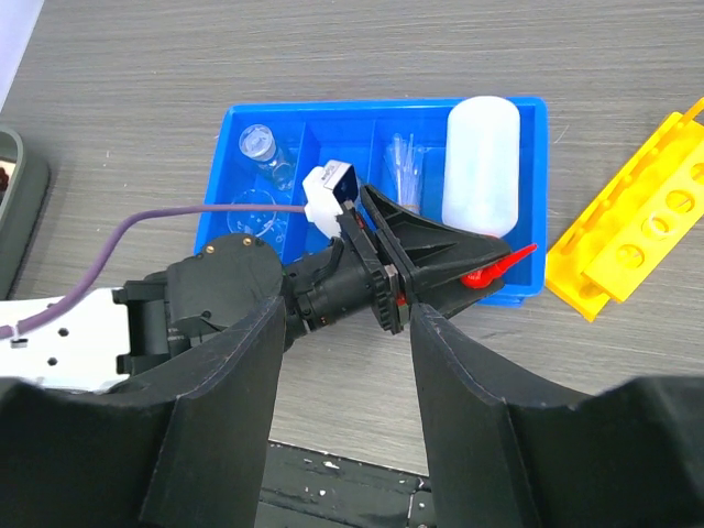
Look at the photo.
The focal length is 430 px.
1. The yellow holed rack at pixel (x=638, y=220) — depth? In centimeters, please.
36.1 cm
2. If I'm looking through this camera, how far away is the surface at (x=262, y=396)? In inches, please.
4.7 in
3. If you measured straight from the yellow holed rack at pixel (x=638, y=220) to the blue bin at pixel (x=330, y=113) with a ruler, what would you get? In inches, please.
12.3 in
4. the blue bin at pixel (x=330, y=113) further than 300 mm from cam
Yep
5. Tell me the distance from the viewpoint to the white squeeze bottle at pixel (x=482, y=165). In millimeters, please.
334 mm
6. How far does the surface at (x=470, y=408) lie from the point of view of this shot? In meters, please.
0.075 m
